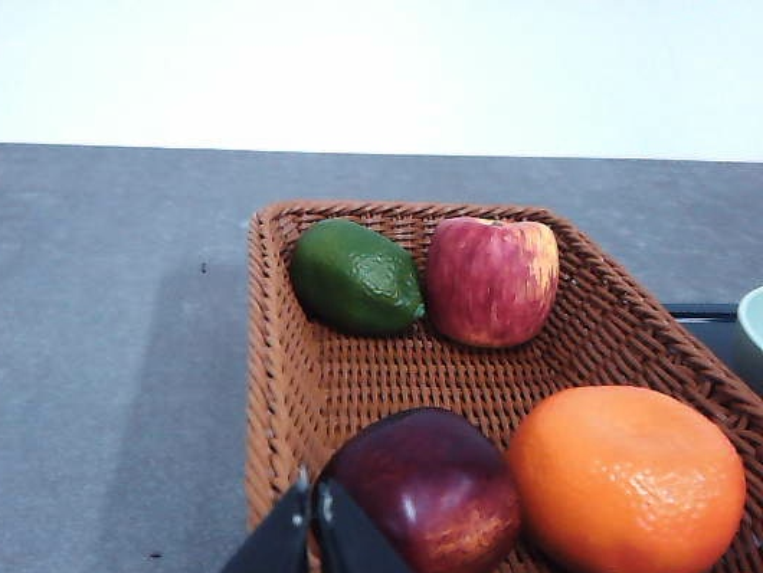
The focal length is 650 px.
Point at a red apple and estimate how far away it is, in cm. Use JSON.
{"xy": [490, 281], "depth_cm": 33.2}
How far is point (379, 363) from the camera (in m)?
0.355
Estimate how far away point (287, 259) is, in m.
0.386
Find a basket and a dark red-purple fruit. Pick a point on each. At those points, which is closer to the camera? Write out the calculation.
Basket: at (275, 362), depth ≈ 25.3 cm
Dark red-purple fruit: at (425, 491), depth ≈ 19.9 cm
Depths: 19.9 < 25.3
Answer: dark red-purple fruit
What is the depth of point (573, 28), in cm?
65.7
